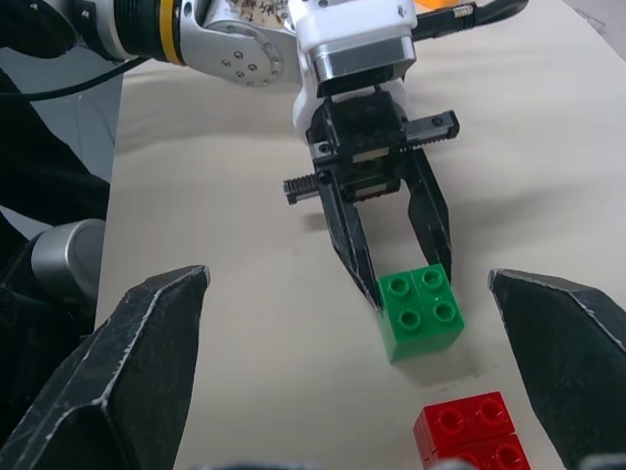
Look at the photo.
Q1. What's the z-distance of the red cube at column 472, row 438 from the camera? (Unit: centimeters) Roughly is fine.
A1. 16 cm

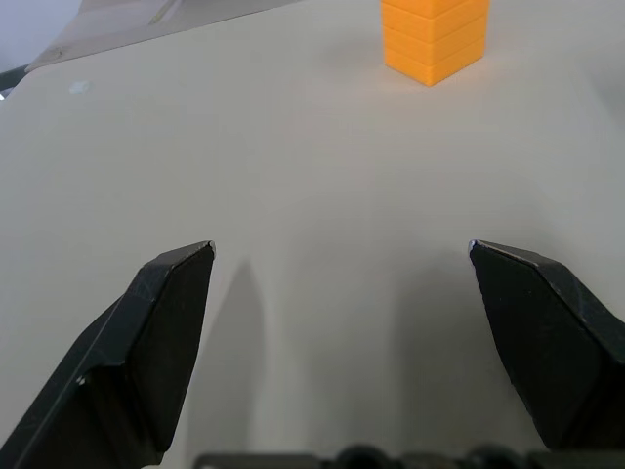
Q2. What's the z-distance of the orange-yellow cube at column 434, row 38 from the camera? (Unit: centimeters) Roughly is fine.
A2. 15 cm

